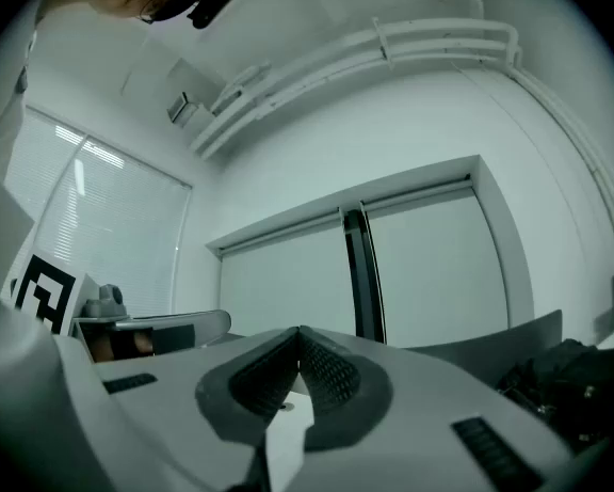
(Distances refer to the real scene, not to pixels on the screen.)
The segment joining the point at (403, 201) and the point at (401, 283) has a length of 19 inches.
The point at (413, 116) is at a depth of 30 inches.
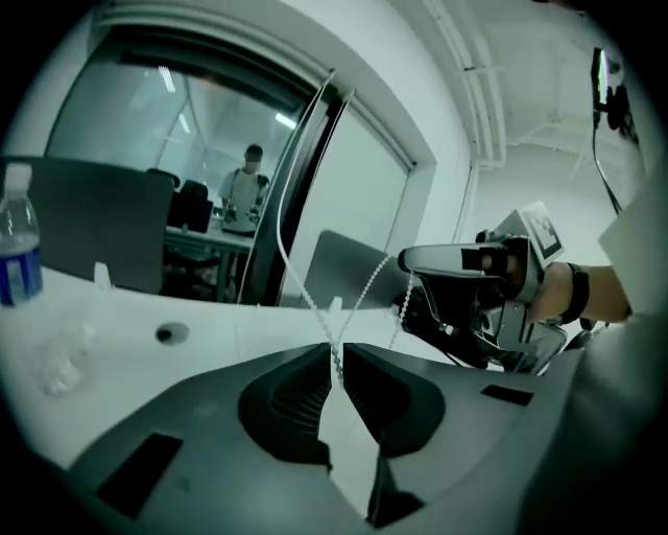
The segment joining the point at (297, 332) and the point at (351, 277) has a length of 10 inches.
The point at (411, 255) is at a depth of 6 inches.
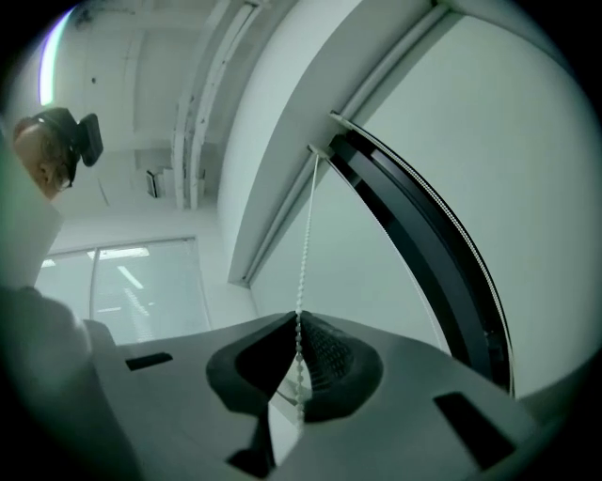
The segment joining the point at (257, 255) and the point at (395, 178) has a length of 36 inches.
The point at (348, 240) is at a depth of 18 inches.
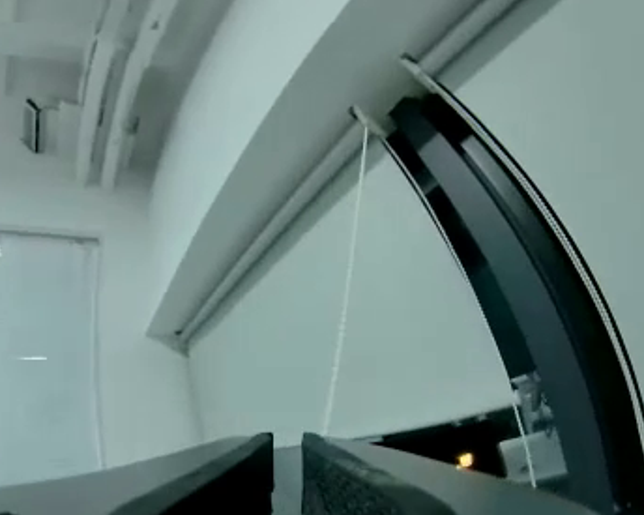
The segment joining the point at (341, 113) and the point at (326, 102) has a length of 2 inches.
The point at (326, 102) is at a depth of 22 inches.
